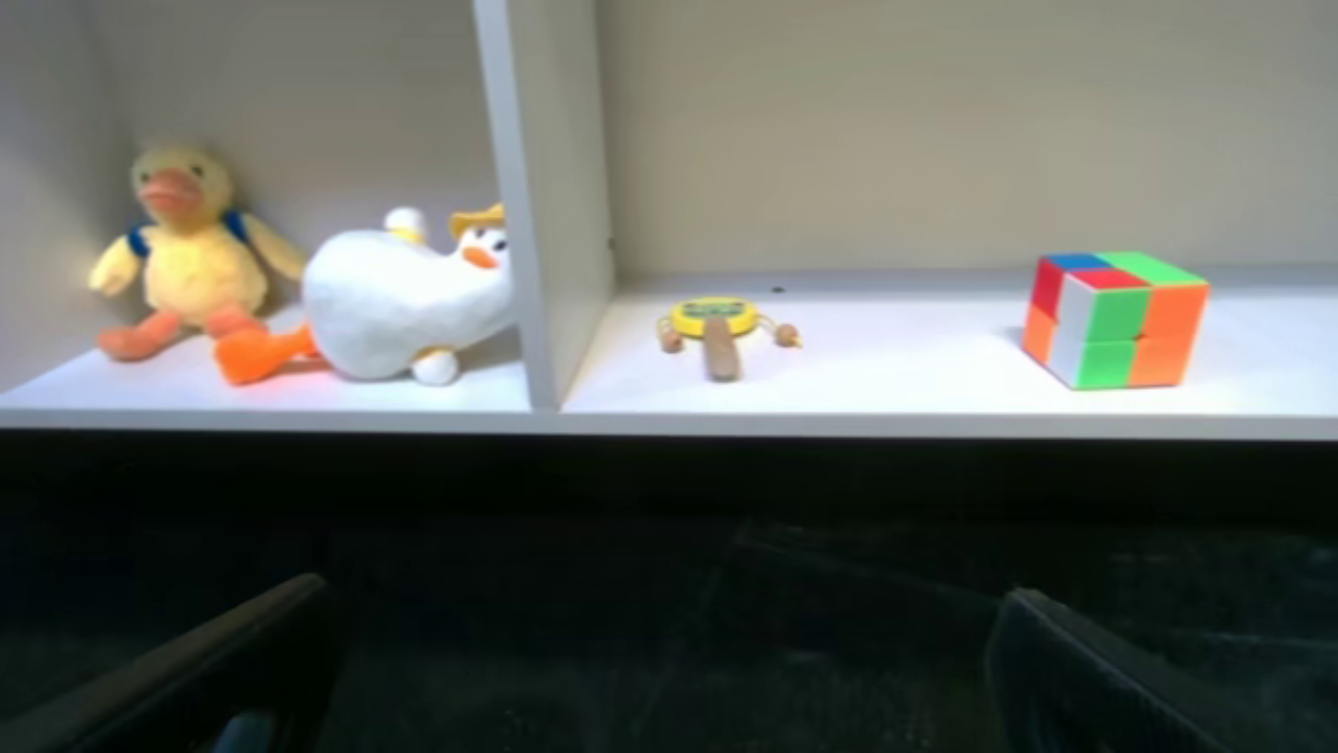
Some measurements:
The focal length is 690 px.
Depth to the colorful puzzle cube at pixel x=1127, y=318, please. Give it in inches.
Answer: 11.6 in, roughly.
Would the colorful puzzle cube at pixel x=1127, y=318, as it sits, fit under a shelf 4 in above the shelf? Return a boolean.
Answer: true
